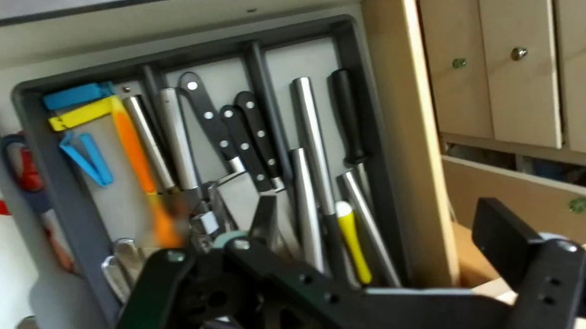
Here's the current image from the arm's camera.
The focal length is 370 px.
- the tray at (66,189) distance from viewpoint: 0.36m
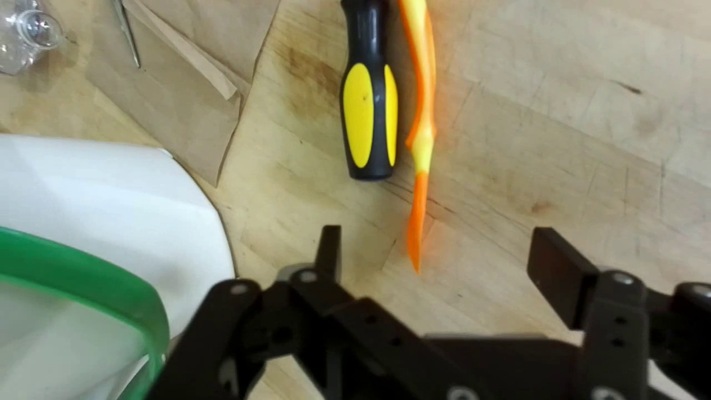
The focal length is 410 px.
- the screwdriver at (361,117) distance from viewpoint: 0.20m
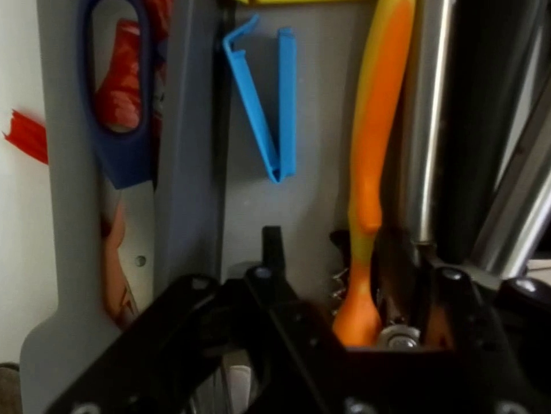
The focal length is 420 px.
- the surface at (339,52) distance from viewpoint: 0.17m
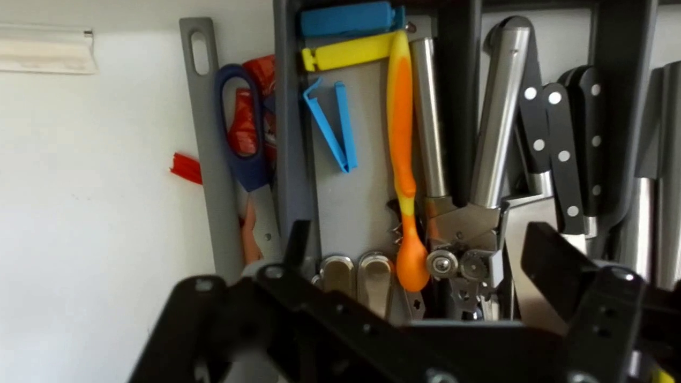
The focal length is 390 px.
- the orange spoon at (402,153) distance from viewpoint: 0.25m
